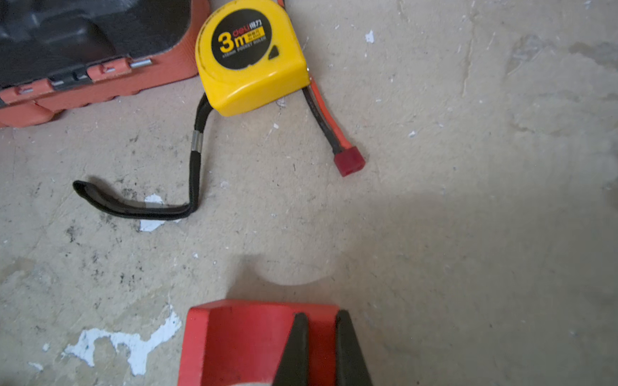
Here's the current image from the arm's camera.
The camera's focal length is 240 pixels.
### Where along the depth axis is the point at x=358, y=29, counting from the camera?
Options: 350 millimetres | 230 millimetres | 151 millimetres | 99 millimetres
151 millimetres

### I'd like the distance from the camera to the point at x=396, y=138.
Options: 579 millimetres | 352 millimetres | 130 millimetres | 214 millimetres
130 millimetres

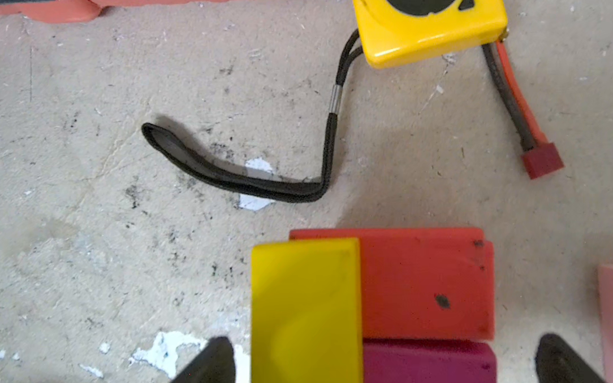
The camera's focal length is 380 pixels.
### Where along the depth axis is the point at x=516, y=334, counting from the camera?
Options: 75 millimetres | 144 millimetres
144 millimetres

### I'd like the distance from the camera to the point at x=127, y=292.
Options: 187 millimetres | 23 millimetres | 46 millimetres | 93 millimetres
187 millimetres

